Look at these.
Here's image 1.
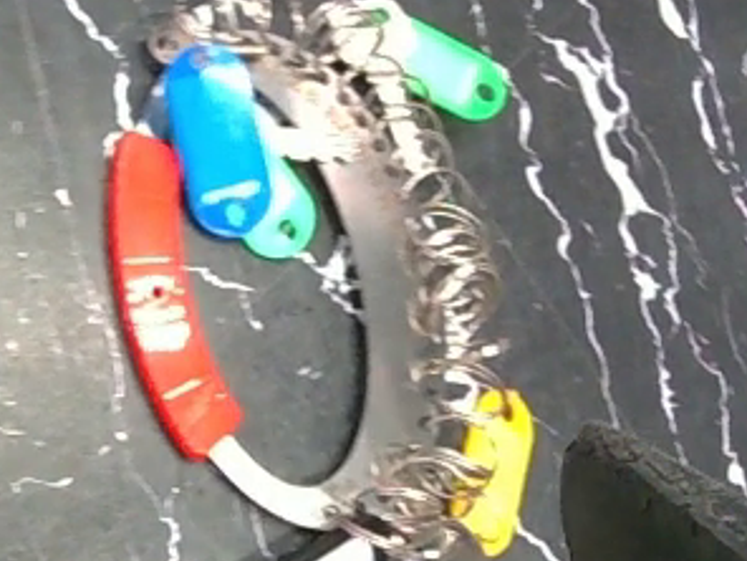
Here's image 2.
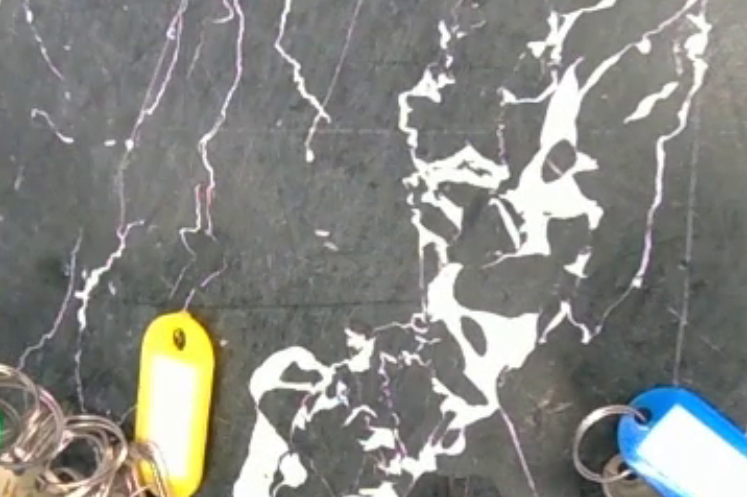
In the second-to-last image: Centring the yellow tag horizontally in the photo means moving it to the left.
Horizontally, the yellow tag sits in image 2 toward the left.
